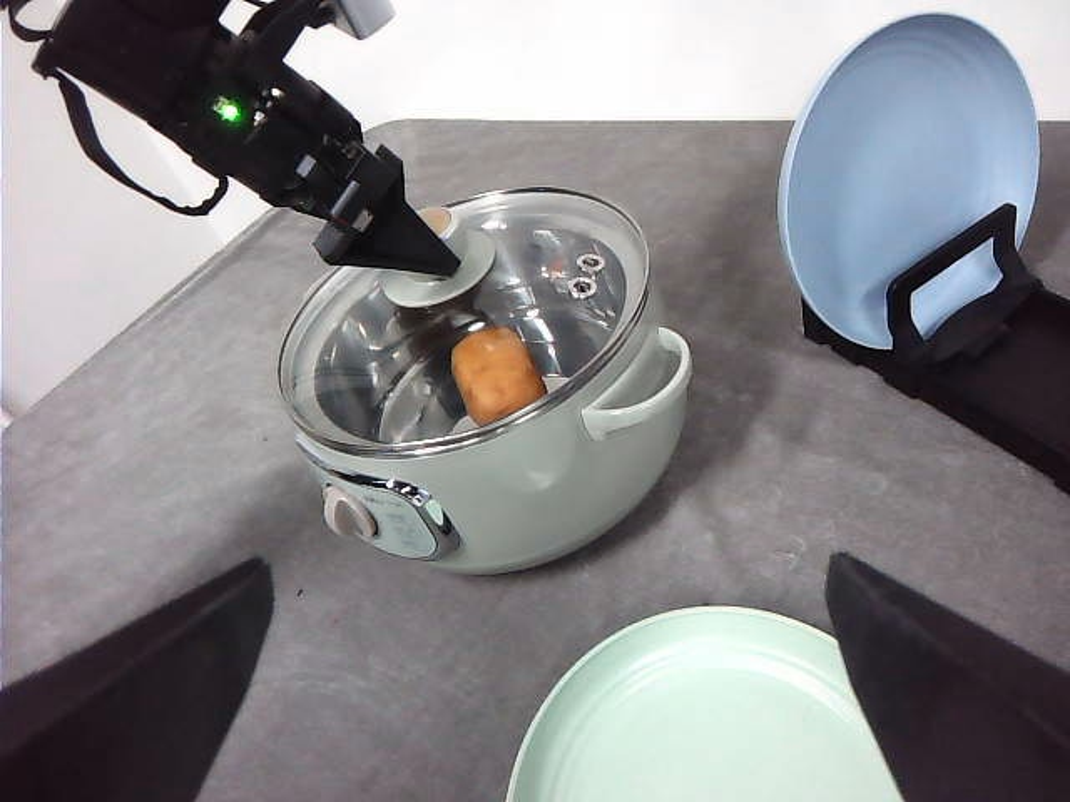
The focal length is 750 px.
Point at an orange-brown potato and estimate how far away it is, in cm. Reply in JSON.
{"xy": [495, 375], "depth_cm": 47.0}
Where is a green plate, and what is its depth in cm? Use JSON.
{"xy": [704, 702], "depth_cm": 38.8}
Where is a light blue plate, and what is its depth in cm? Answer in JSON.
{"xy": [915, 137], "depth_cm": 48.6}
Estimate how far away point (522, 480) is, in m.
0.401
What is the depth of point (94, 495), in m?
0.665
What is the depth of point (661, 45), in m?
0.797
